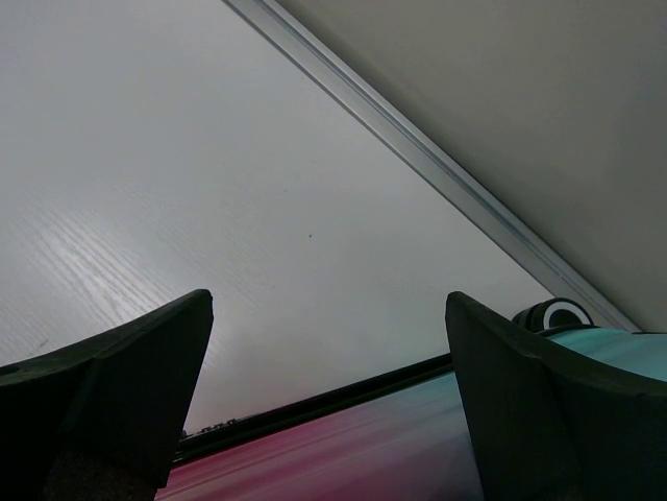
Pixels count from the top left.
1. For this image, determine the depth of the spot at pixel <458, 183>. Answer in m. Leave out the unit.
0.426
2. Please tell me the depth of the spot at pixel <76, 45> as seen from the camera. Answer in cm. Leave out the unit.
35.3
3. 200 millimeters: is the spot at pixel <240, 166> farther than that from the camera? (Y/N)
Y
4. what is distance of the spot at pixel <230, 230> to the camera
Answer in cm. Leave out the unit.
34.3
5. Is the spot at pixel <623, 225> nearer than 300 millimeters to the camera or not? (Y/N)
N
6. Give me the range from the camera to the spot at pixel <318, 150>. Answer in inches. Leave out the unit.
15.1
